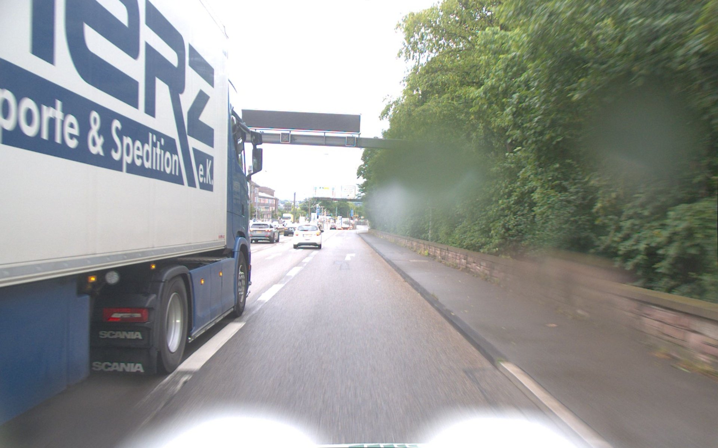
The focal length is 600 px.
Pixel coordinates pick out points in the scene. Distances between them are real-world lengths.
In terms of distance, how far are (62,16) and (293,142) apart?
28.3 m

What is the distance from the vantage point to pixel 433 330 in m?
8.95

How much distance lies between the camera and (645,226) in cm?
915

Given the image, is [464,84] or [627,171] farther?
[464,84]

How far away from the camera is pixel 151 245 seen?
207 inches

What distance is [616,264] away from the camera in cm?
1236

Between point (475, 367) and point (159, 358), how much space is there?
3.32 meters

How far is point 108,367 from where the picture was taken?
480 centimetres

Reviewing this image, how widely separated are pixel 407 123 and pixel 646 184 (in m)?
9.72

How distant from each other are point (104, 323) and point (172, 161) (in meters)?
1.75

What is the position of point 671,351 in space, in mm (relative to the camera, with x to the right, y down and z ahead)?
(3440, 1409, 6783)

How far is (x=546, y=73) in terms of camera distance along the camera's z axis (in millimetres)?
10522

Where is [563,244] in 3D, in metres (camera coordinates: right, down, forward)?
(4.00, 0.47, 12.14)

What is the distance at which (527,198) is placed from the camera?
15.8m

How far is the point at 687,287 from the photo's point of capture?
328 inches

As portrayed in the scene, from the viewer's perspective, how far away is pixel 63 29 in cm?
367

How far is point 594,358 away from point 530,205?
9930mm

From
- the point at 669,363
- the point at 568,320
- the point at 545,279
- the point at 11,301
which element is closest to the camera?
the point at 11,301

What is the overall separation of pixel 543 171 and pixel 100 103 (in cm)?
1050

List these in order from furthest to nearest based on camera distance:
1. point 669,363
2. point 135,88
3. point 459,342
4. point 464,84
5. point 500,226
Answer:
1. point 464,84
2. point 500,226
3. point 459,342
4. point 669,363
5. point 135,88

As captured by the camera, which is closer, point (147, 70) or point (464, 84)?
point (147, 70)

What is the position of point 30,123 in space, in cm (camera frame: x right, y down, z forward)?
(-184, -51, 333)

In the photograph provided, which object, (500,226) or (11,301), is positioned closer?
(11,301)
